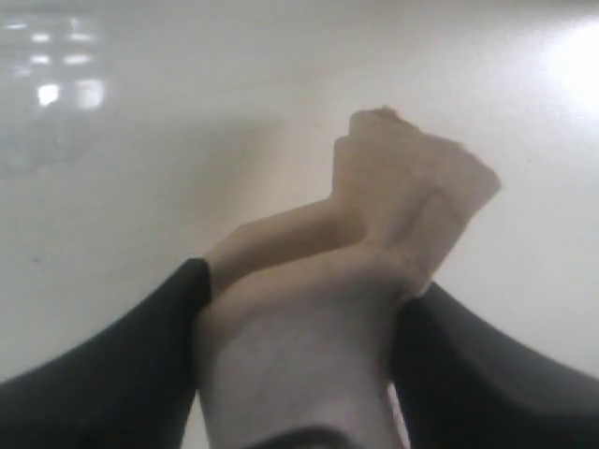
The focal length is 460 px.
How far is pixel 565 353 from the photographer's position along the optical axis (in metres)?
0.263

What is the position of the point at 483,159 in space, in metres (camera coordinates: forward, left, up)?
(0.195, -0.078, 0.019)

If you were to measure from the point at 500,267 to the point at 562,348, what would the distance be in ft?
0.275

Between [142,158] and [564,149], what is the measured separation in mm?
191

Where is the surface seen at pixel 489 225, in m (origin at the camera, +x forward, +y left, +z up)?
(0.207, -0.086, -0.010)

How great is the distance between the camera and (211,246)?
0.147 m

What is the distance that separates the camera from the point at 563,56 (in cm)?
20.3

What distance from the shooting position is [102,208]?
0.426ft

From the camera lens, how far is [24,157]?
0.389ft

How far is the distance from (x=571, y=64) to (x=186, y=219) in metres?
0.181

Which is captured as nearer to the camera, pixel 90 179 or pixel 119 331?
pixel 119 331

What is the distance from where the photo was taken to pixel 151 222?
0.137 meters

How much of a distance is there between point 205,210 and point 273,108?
3.9 cm

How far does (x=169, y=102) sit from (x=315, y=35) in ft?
0.169

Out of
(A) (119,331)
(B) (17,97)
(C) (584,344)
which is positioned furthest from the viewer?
(C) (584,344)

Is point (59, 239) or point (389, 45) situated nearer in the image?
point (59, 239)

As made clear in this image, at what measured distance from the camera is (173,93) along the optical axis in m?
0.132

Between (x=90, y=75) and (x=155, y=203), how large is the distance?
39mm

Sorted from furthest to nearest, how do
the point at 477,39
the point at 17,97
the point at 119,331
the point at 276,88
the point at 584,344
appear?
1. the point at 584,344
2. the point at 477,39
3. the point at 276,88
4. the point at 17,97
5. the point at 119,331

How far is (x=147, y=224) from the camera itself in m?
0.136

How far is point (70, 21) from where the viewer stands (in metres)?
0.117

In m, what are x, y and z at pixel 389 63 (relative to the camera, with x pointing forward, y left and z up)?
(0.163, -0.032, 0.050)

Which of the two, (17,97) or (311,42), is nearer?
(17,97)
